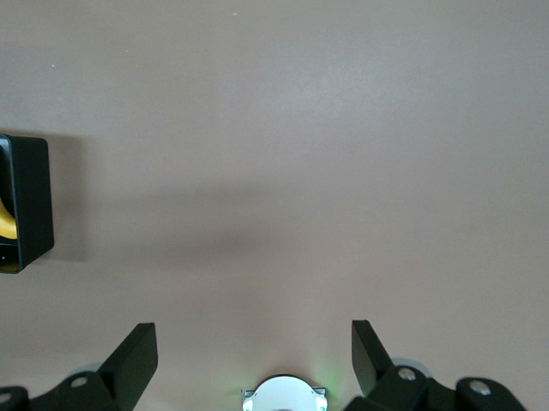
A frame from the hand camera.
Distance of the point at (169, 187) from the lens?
approx. 64 cm

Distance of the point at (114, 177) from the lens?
approx. 64 cm

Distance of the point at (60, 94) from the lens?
approx. 61 cm

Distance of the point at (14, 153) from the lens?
approx. 53 cm

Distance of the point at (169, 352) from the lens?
approx. 72 cm

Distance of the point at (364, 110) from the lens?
approx. 60 cm

